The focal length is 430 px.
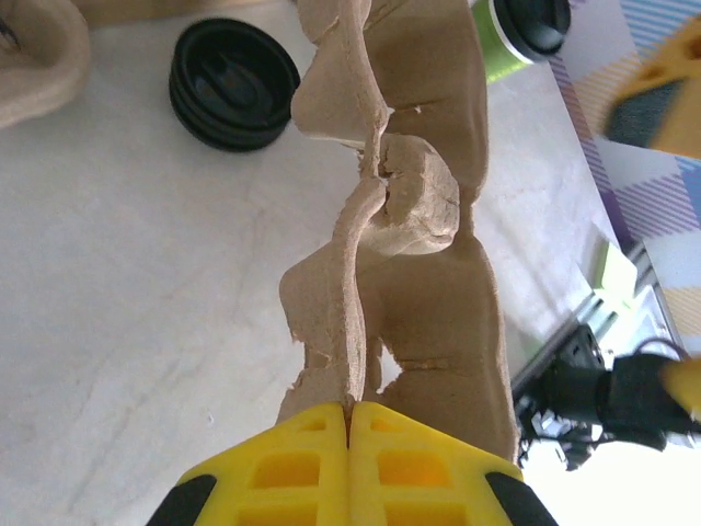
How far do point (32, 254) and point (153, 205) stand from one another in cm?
7.9

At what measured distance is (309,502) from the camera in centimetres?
5.7

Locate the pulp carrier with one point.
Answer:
(433,297)

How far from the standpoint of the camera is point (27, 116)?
0.229 meters

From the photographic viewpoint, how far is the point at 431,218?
0.445ft

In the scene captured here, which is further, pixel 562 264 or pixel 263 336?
pixel 562 264

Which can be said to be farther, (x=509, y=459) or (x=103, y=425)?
(x=103, y=425)

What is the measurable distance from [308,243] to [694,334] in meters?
0.667

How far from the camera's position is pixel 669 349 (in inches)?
26.32

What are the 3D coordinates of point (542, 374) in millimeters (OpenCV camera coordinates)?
(228, 126, 491)

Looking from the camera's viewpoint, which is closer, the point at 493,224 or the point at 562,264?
the point at 493,224

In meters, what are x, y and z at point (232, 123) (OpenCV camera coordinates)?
(-0.076, -0.096, 0.291)

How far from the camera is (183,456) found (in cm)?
29.5

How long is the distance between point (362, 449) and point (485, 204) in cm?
45.2

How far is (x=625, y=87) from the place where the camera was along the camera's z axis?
0.131 meters

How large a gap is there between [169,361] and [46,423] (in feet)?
0.252

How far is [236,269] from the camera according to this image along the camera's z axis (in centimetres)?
32.8

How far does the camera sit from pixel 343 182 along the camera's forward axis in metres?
0.387
